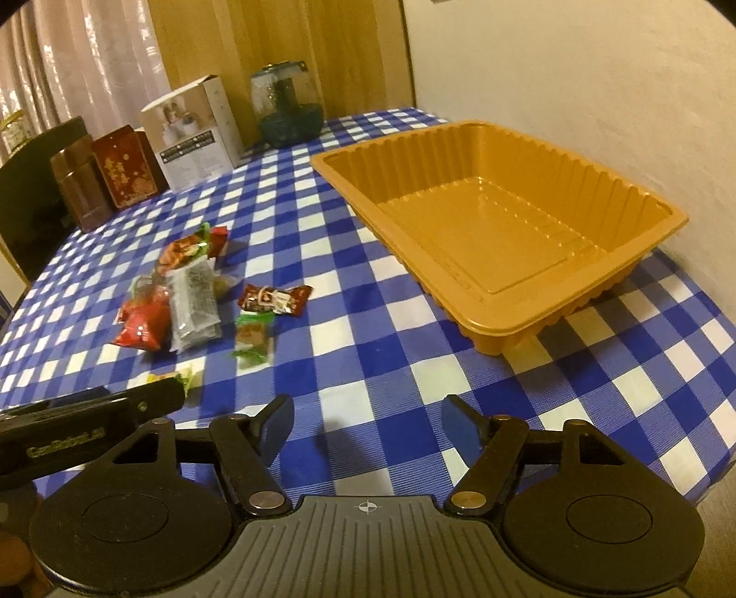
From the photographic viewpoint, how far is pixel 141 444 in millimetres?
71

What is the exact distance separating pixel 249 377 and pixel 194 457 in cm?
13.6

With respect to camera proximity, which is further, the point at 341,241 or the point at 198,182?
the point at 198,182

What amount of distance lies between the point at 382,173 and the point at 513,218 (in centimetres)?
13.8

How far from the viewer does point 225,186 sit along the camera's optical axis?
489 millimetres

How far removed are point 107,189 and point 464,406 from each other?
76.3cm

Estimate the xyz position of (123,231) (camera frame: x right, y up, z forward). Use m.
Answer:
(-0.421, 0.151, 0.474)

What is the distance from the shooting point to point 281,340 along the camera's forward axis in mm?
231

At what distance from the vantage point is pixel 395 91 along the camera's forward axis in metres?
0.641

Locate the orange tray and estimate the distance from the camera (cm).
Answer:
(502, 216), 29.7 cm

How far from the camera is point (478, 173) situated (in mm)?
356

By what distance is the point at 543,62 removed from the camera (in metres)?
0.275

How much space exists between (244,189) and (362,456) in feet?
1.420

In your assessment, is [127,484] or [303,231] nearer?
[127,484]

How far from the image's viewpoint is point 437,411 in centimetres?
17.4

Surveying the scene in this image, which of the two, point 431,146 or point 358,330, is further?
point 431,146

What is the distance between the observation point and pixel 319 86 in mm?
598

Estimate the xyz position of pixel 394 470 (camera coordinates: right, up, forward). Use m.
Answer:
(0.014, -0.074, 0.155)
